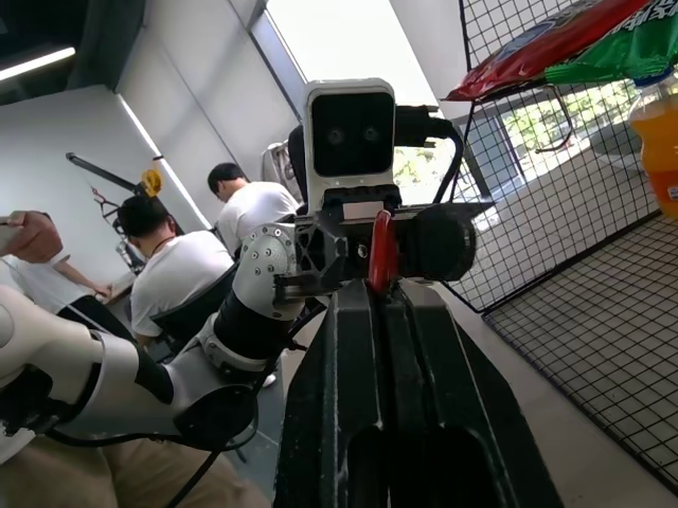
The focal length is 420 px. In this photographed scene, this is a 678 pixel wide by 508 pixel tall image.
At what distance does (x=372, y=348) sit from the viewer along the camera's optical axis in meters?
0.07

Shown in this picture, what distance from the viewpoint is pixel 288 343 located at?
34.3 cm

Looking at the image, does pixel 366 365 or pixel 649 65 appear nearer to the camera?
pixel 366 365

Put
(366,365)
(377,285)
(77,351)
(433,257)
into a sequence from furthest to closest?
(77,351)
(433,257)
(377,285)
(366,365)

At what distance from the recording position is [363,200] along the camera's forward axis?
19.9cm

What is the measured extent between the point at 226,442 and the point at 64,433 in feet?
0.38

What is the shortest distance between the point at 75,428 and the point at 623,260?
0.46 metres

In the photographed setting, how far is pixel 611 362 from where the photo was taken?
30.1 cm

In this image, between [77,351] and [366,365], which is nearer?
[366,365]

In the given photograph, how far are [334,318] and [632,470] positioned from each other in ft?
0.85

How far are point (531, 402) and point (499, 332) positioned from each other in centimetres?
8.9

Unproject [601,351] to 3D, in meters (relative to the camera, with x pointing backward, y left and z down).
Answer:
(-0.314, -0.201, 0.074)

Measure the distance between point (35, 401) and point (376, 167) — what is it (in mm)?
232

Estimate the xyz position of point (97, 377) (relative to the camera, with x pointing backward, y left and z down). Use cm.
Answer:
(-26.4, 15.0, 7.8)

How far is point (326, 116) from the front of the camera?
0.20 m

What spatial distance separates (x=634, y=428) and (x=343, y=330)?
0.896ft

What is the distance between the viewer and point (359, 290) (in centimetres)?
8.4

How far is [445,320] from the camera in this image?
0.07 m

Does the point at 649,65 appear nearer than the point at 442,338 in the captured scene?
No

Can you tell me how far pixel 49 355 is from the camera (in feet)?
0.79

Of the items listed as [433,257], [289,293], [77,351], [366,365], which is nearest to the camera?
[366,365]

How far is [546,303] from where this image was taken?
39.4cm

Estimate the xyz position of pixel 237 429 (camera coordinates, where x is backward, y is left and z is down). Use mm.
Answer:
(-333, 77, 139)
